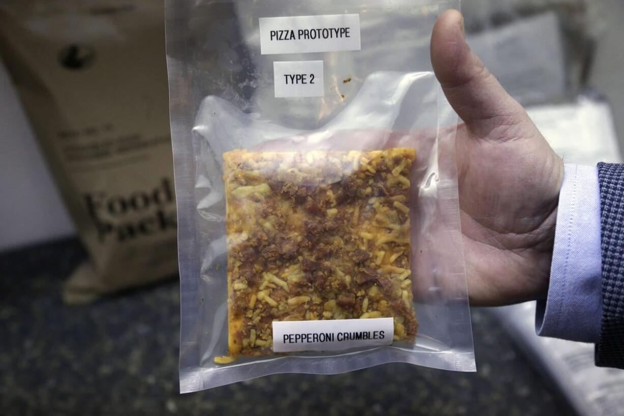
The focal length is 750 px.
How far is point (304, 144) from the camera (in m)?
0.410
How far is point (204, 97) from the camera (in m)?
0.411
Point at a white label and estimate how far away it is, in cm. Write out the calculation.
Location: (331, 334)
Endpoints: (274, 338), (394, 330)
Size in the image = sqrt((394 - 274)^2 + (338 - 330)^2) = 120 px
True size: about 6.3 cm
Depth = focal length * true size / size in the image = 750 * 6.3 / 120 = 39.4 cm
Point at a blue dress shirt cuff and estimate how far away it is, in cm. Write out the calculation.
Location: (575, 262)
Endpoints: (569, 338), (583, 166)
Size in the image = sqrt((583 - 569)^2 + (338 - 166)^2) = 173 px
True size: about 9.5 cm
Depth = focal length * true size / size in the image = 750 * 9.5 / 173 = 41.2 cm
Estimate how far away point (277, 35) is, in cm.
40.2
